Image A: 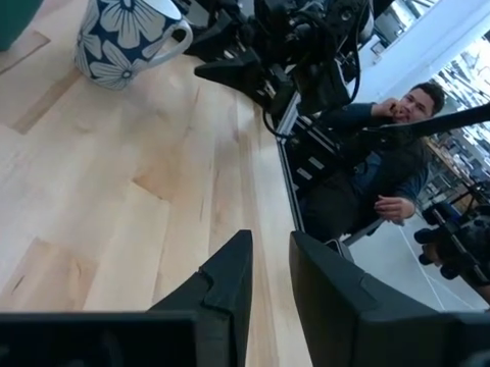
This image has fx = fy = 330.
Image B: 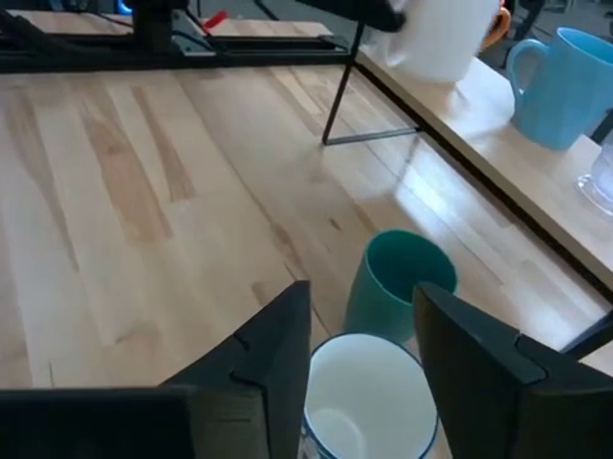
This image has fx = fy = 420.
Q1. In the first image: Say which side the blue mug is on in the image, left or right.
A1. left

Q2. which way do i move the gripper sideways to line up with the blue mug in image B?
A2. right

